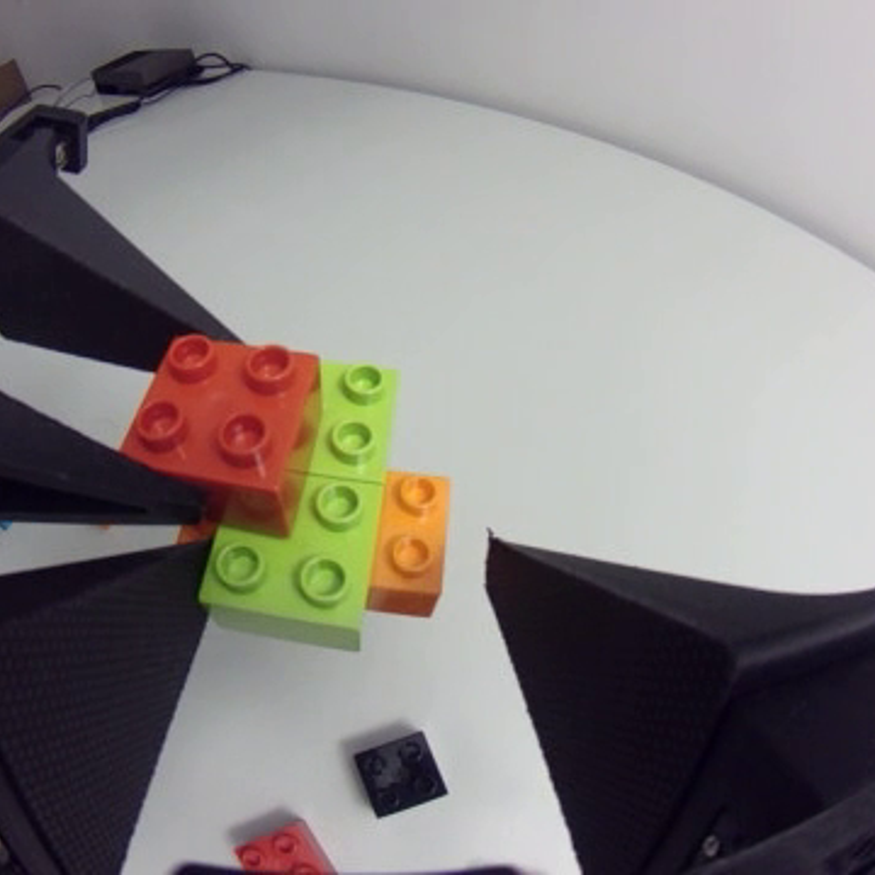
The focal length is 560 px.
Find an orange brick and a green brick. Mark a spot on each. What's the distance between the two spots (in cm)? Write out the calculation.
Orange brick: pixel (411, 531), depth ≈ 11.7 cm
Green brick: pixel (288, 584), depth ≈ 9.7 cm
Difference across the image ≈ 2.5 cm
Depth difference = 11.7 - 9.7 = 2.0 cm
Straight-line distance = √(difference across the image² + depth difference²) = √(2.5² + 2.0²) = 3.2 cm
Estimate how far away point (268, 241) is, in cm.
45.7
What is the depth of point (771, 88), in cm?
35.2
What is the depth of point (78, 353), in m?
0.126
